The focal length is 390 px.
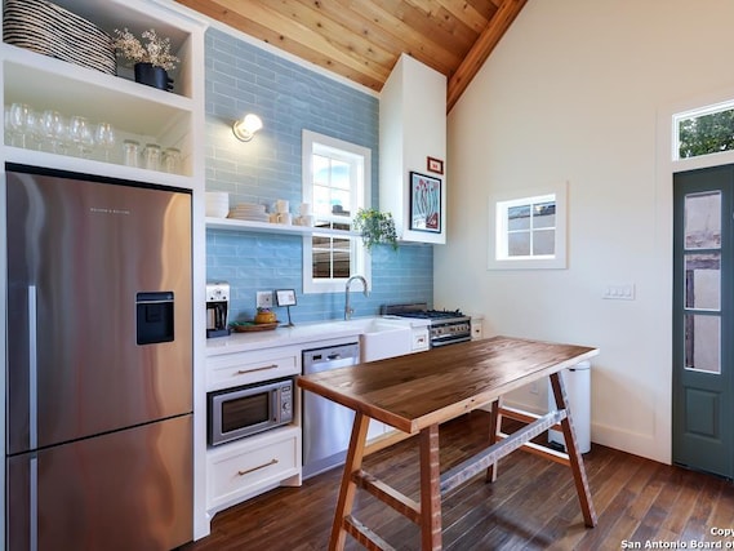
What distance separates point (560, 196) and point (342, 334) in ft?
7.45

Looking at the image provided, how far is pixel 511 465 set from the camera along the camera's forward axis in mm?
2799

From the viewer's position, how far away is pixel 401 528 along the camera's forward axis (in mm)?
2129

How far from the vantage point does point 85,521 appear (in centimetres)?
176

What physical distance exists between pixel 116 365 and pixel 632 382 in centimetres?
345

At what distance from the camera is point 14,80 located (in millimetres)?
1850

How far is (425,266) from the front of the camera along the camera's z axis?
4413mm

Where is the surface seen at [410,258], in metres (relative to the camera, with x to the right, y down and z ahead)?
(0.49, -0.19, 4.26)

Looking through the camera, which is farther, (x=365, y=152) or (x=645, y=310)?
(x=365, y=152)

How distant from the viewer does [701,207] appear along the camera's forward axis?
2.63m

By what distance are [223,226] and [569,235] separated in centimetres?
283

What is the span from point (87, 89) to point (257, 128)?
44.7 inches

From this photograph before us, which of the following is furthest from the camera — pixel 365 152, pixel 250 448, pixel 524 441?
pixel 365 152

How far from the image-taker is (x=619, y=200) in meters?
3.02

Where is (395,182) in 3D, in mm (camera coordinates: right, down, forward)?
(280, -896, 3732)

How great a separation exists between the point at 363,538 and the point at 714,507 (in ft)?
7.14

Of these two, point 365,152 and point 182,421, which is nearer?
point 182,421

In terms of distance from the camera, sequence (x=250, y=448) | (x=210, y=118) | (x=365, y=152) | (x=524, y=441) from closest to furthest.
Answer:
1. (x=524, y=441)
2. (x=250, y=448)
3. (x=210, y=118)
4. (x=365, y=152)

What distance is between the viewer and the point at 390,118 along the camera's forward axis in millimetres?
3815

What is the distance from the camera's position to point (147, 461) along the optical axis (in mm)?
1918

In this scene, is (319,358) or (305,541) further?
(319,358)

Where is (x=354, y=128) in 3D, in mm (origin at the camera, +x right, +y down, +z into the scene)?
(-117, -1410, 3725)

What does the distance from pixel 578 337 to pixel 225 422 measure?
9.37ft
